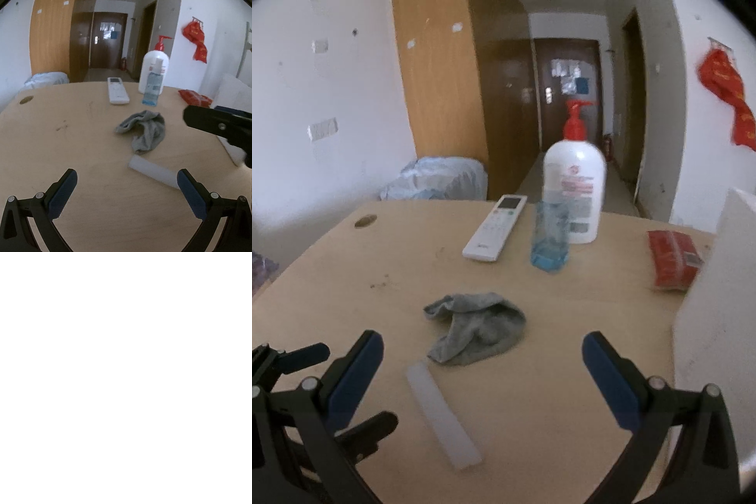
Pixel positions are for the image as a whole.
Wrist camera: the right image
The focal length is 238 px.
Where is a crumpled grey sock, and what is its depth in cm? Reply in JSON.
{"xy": [478, 327], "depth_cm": 20.3}
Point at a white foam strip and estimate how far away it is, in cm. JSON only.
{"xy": [444, 415], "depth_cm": 16.4}
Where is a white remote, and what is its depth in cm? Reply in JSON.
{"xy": [496, 228], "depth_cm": 34.1}
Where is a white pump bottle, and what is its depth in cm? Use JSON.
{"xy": [575, 186], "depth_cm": 26.5}
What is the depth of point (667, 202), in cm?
118.0
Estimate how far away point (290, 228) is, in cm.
84.8
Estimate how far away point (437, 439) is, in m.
0.148
